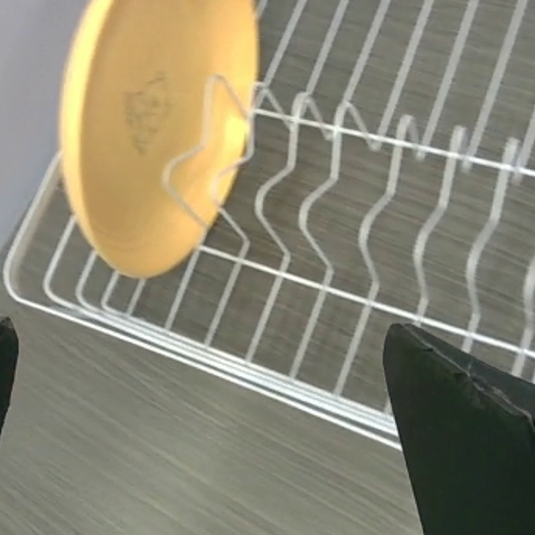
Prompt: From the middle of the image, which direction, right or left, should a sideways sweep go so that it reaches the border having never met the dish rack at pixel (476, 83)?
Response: left

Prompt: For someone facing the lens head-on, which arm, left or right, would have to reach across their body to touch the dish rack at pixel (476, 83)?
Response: right

